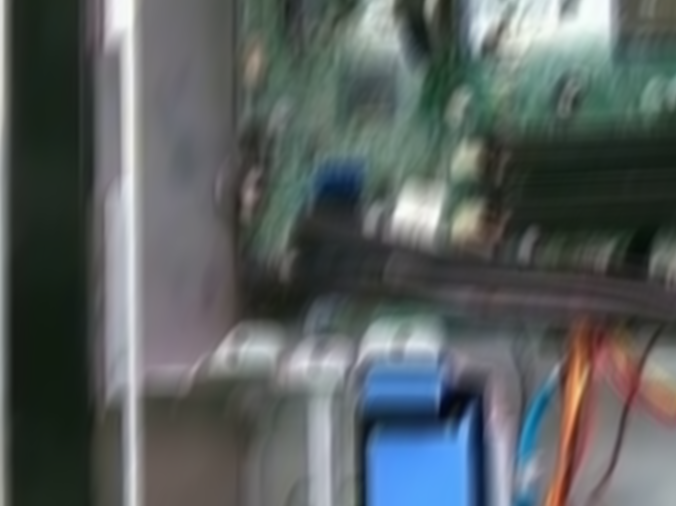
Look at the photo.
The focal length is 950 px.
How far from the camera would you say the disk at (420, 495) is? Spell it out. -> Twenty centimetres.
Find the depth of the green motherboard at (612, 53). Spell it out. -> Thirty-four centimetres.
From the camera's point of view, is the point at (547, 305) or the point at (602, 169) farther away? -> The point at (602, 169).
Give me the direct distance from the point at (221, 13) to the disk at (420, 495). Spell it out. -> Twenty-two centimetres.
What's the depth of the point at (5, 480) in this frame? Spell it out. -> Twenty centimetres.
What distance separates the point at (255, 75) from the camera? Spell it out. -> Thirty-six centimetres.
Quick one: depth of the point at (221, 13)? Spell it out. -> Thirty-six centimetres.
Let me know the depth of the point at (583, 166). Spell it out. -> Thirty-three centimetres.
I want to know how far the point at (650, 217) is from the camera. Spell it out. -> Thirty-two centimetres.
